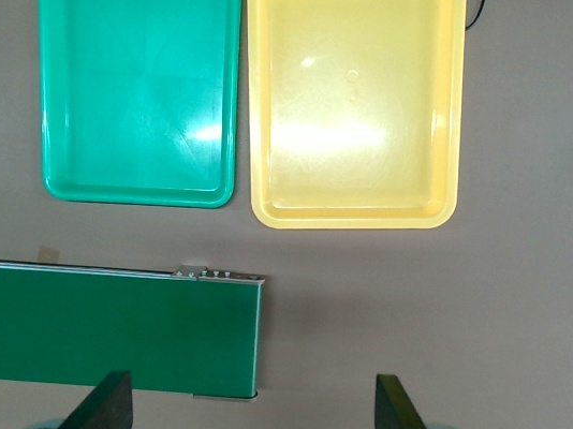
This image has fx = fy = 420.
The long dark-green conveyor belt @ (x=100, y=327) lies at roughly 20.3 inches from the camera.
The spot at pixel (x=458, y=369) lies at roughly 22.7 inches from the camera.
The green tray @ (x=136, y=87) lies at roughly 21.9 inches from the camera.
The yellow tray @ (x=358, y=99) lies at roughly 21.7 inches from the camera.
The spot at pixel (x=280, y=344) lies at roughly 22.8 inches from the camera.
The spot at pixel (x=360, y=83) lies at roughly 21.6 inches from the camera.
